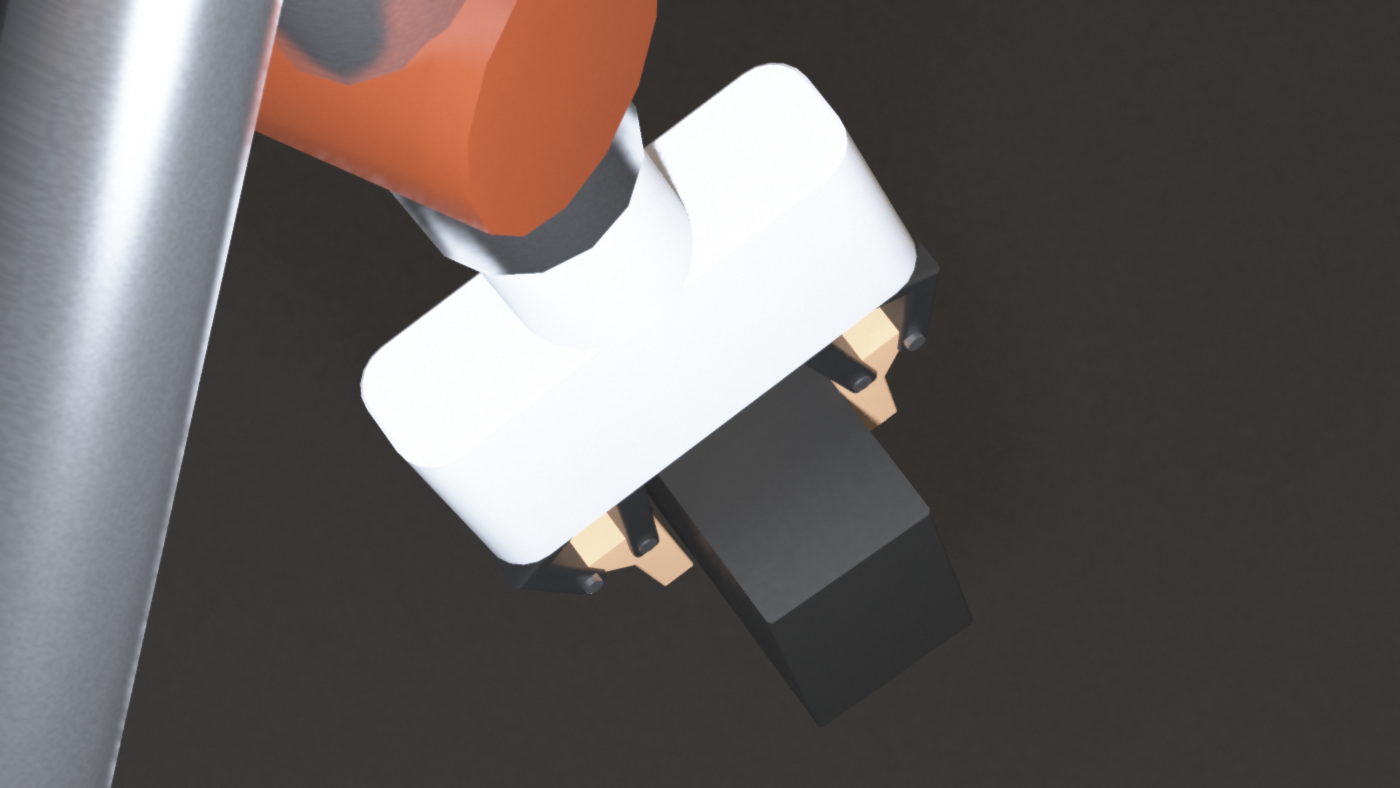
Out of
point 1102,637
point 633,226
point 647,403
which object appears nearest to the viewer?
point 633,226

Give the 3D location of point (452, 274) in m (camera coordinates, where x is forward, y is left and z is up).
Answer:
(1.773, 0.090, 0.044)

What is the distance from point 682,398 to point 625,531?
2.12 inches

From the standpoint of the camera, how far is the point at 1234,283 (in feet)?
6.058

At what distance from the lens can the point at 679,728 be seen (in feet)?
5.107

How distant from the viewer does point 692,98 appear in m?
1.910

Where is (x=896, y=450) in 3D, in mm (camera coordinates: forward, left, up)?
(1714, -69, -20)

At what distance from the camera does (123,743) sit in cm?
150.9

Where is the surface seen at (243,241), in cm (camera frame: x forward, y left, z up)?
(177.2, 16.6, 5.6)

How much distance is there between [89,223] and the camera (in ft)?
2.565

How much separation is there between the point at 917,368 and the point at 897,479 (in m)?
0.690

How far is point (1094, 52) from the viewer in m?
1.990

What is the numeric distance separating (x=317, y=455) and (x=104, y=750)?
82.7 cm

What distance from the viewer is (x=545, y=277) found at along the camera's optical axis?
3.134ft

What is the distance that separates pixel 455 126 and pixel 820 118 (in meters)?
0.158

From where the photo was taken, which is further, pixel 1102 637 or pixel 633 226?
pixel 1102 637

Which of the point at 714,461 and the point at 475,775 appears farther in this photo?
the point at 475,775

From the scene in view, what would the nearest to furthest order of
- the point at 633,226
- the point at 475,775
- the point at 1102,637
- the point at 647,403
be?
the point at 633,226
the point at 647,403
the point at 475,775
the point at 1102,637

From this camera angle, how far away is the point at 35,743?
2.692ft

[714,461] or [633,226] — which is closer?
[633,226]

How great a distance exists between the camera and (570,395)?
100.1 centimetres

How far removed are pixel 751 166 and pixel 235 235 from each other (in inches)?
31.37

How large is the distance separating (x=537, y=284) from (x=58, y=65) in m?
0.201
